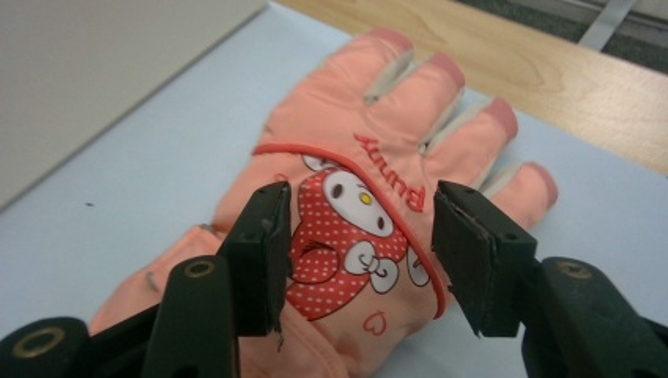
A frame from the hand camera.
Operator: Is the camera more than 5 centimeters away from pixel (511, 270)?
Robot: yes
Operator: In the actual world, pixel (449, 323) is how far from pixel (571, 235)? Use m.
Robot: Best guess: 0.07 meters.
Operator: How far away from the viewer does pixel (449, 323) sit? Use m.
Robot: It's 0.14 meters away.
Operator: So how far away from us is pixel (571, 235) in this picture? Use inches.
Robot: Close to 6 inches.
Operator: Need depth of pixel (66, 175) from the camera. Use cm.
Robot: It's about 19 centimeters away.
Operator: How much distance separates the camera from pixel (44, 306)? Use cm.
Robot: 15 centimeters from the camera.
